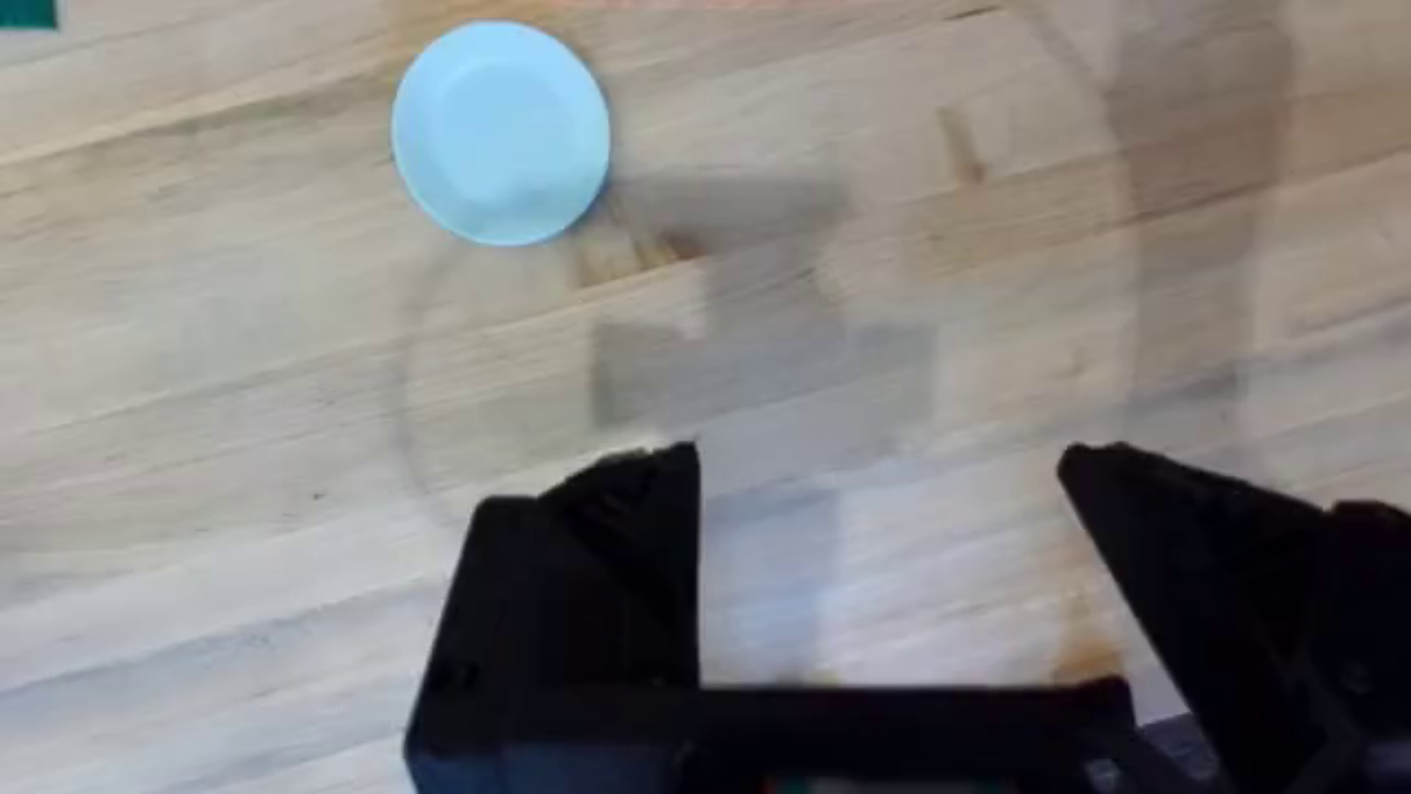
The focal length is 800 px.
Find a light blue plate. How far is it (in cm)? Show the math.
Position in the image: (501, 129)
Endpoints: (391, 133), (609, 133)
Size in pixels = 609 - 391 = 218 px
Physical size ≈ 11.5 cm
Distance = focal length × physical size / size in pixels = 800 × 11.5 / 218 = 42.2 cm
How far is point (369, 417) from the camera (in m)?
0.46
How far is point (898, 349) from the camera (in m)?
0.47
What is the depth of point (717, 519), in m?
0.48
